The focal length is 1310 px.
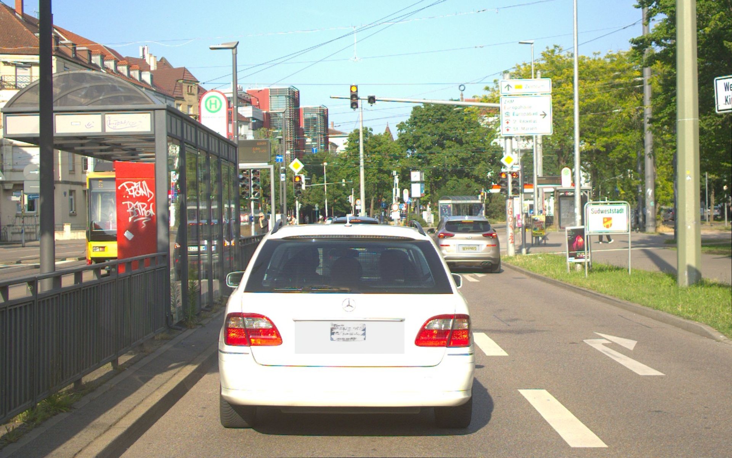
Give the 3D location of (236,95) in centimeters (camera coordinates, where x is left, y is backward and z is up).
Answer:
(240, -2470, 242)

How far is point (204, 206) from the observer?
1710 centimetres

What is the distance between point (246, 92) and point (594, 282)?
8590mm

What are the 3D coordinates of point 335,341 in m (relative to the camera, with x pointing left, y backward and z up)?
(0.18, -8.36, -0.75)

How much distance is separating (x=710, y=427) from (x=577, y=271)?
80.5 ft

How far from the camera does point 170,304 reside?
1416 centimetres

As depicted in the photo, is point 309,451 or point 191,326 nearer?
point 309,451

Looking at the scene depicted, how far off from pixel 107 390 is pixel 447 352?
349 cm

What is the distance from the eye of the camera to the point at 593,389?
1197cm

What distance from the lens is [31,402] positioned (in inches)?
336

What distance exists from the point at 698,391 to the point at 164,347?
543cm

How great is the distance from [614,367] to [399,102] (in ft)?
105

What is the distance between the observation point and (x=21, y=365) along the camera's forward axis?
8236mm

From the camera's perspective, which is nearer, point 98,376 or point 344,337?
point 344,337

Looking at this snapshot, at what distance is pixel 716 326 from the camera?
1778cm

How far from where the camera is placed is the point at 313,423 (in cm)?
833

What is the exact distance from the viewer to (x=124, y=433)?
853 cm

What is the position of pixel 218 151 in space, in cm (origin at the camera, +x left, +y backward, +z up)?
(211, -1895, 104)

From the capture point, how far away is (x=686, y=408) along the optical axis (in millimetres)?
10727

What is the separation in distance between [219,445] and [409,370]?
152 centimetres

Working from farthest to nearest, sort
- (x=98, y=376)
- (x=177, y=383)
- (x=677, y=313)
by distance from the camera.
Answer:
(x=677, y=313), (x=177, y=383), (x=98, y=376)

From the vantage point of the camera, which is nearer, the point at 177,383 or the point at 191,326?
the point at 177,383

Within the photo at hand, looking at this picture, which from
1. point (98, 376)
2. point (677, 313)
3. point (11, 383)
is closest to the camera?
point (11, 383)
